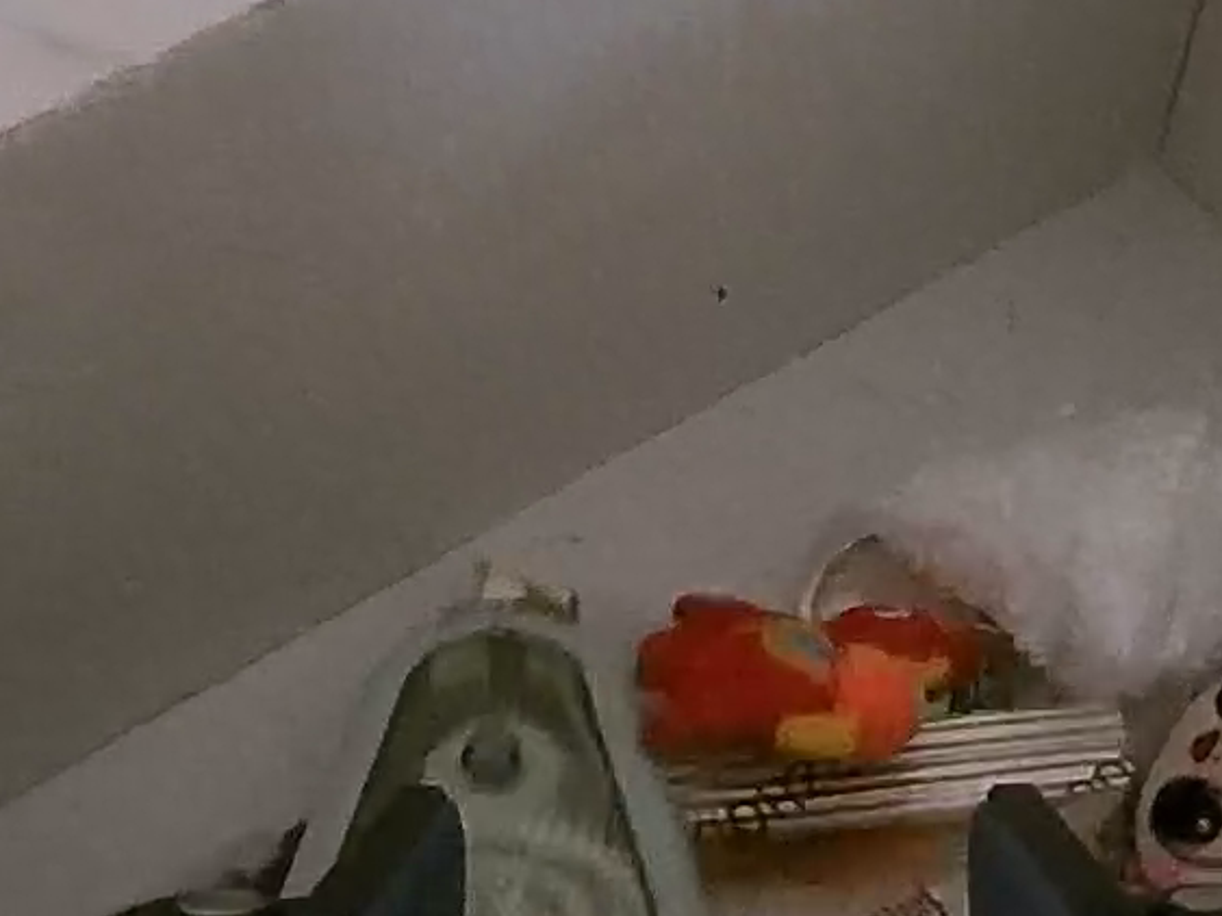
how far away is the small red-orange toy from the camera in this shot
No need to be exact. 20 centimetres
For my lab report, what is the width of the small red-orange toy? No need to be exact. 2 centimetres
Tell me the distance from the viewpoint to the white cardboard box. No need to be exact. 25 centimetres
